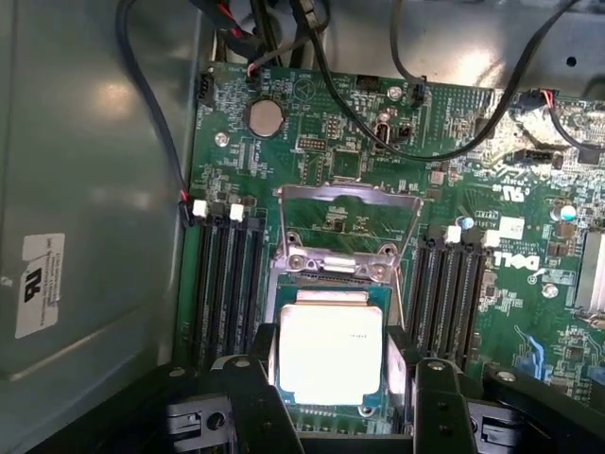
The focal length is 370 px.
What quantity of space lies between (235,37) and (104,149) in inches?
3.35

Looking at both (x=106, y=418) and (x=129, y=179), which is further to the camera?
(x=129, y=179)

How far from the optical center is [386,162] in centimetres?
21.0

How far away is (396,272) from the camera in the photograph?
0.209m

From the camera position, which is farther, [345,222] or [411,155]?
[345,222]

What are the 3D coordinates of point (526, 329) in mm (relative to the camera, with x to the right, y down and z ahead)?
(128, 56, 211)

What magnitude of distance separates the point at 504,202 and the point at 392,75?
98 mm

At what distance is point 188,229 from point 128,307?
0.202 feet

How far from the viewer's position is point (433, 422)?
77mm

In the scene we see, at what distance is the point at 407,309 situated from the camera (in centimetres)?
21.2

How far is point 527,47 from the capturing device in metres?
0.187

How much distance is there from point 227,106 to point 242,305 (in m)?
0.116

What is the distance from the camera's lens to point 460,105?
0.206m

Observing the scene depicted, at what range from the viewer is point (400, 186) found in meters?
0.211

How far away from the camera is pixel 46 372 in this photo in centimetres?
12.2

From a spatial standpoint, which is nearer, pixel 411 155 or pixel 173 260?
pixel 411 155

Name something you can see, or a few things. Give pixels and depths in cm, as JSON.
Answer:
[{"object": "cpu", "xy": [329, 348], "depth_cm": 14.0}, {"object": "metal-framed socket", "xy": [340, 267], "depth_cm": 20.9}]

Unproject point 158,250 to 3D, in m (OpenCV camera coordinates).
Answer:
(-0.075, 0.010, 0.195)
